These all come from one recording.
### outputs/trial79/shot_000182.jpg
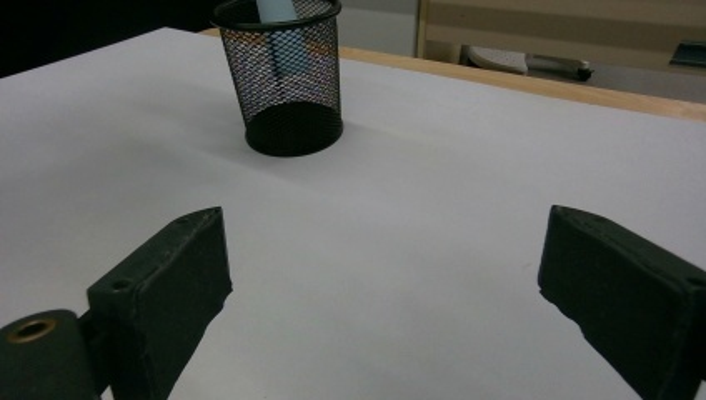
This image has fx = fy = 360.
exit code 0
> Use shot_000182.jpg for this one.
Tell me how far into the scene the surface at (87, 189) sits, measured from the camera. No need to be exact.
roughly 259 mm
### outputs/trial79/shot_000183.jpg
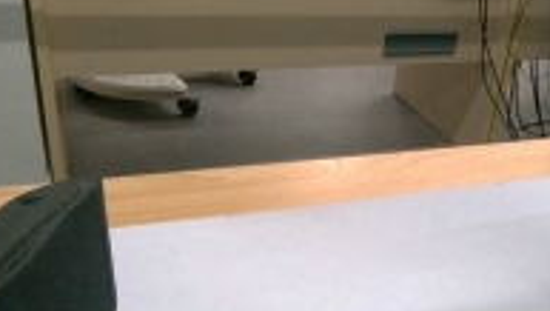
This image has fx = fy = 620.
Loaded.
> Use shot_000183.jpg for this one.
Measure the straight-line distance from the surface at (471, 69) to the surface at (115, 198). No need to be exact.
roughly 1496 mm
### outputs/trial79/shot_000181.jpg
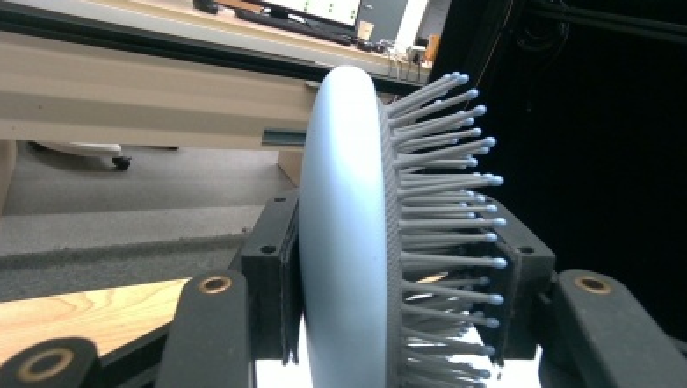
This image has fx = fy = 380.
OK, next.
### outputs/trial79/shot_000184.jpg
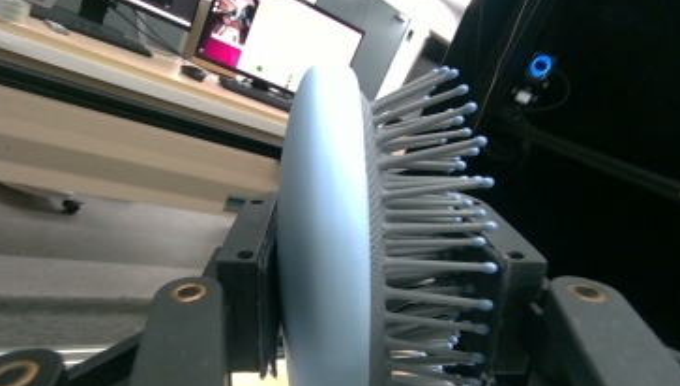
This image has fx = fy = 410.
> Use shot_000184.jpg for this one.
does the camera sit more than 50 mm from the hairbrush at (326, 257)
yes
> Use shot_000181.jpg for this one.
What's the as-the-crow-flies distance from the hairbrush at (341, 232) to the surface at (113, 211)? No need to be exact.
roughly 1584 mm
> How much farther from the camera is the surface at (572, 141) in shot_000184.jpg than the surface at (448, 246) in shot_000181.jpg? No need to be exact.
1164 mm
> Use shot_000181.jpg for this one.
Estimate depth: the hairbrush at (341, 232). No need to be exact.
roughly 73 mm
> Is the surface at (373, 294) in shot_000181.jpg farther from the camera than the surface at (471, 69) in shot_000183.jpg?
no
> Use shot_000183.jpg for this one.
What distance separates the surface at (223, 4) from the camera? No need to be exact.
roughly 1414 mm
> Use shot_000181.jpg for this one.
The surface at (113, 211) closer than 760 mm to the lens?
no
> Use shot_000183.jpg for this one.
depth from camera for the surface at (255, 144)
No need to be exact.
roughly 1883 mm
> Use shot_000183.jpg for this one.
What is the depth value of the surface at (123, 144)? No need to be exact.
roughly 1840 mm
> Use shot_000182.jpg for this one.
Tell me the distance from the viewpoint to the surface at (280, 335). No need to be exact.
roughly 168 mm
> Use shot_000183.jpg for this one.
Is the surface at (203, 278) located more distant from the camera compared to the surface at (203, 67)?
no
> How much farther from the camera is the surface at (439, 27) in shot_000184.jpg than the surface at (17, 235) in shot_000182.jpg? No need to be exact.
5048 mm
